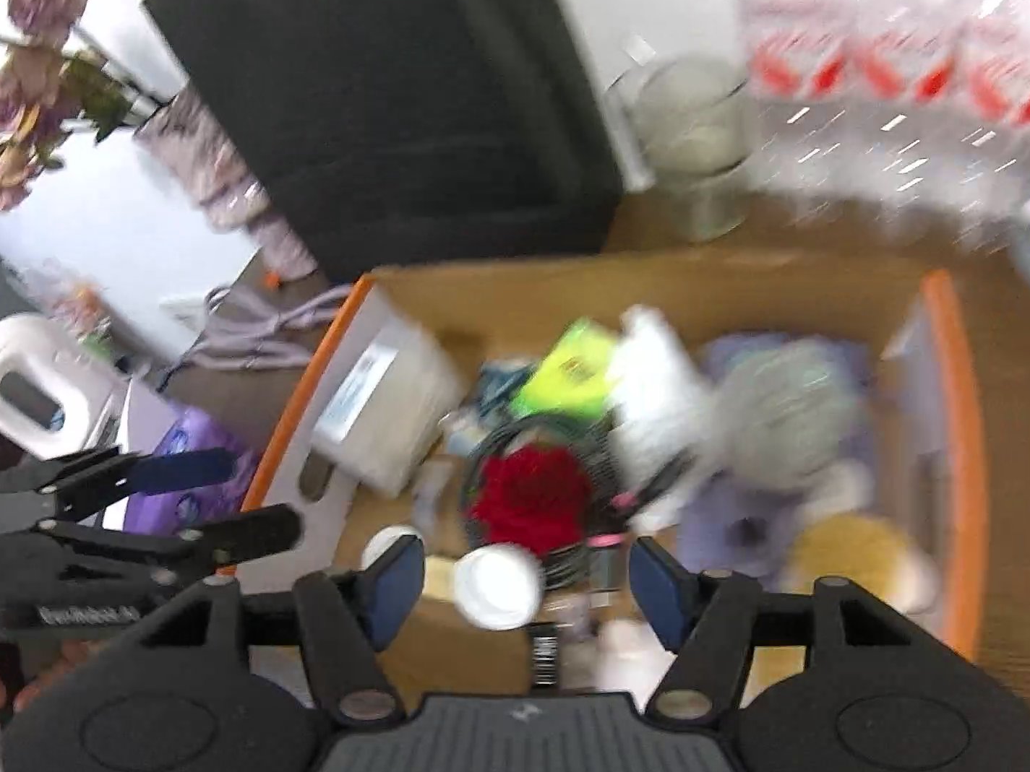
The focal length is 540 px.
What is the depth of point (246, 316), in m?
0.489
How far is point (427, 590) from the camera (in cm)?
27.1
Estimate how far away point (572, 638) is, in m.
0.236
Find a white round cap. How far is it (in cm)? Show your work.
Pixel: (498, 586)
Edges: (498, 544), (498, 630)
Apparent size = 630 - 544 = 86 px
True size ≈ 4.1 cm
Distance from the camera = focal length · true size / apparent size = 540 · 4.1 / 86 = 25.7 cm
